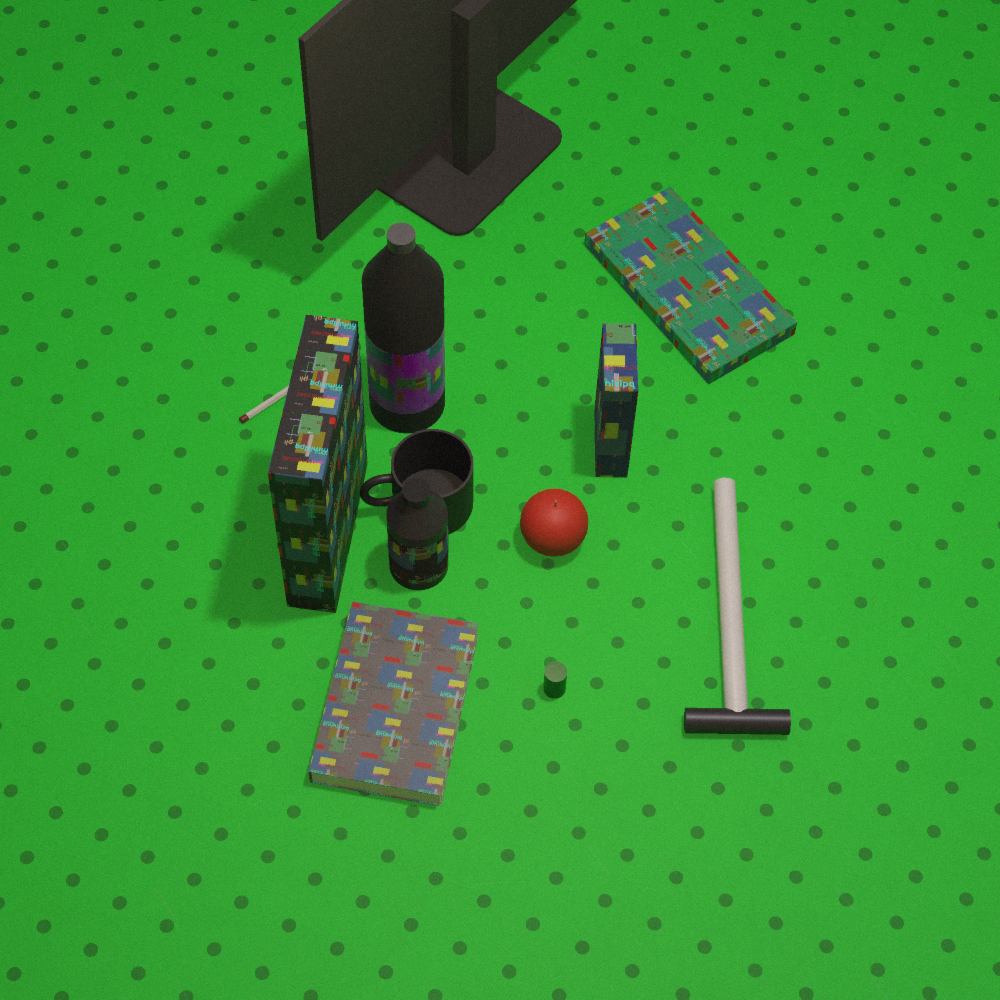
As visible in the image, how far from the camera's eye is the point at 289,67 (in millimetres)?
2732

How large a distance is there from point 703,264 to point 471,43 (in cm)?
38.3

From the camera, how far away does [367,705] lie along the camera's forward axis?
7.322 ft

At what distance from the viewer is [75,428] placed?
2439 mm

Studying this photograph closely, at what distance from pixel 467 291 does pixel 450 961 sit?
832 millimetres

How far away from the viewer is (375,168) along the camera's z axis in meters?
2.475

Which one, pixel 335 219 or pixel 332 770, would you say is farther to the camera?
pixel 335 219

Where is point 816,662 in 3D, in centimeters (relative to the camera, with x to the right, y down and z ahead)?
(34.2, 17.6, 229.8)

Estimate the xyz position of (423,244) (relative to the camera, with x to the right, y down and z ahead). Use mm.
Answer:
(-93, -311, 2586)

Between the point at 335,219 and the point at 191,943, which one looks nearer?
the point at 191,943

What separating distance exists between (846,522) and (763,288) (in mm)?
319

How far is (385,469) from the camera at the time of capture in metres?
2.417

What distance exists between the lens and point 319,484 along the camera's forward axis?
6.863ft

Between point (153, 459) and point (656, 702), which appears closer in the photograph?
point (656, 702)

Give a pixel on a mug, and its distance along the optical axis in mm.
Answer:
[433,465], 2407 mm

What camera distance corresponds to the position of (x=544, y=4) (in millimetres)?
2601

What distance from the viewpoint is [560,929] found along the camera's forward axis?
7.010 feet

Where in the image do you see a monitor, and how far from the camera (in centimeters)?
(421, 107), 248.4 centimeters

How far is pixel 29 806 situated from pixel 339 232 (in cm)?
81.0
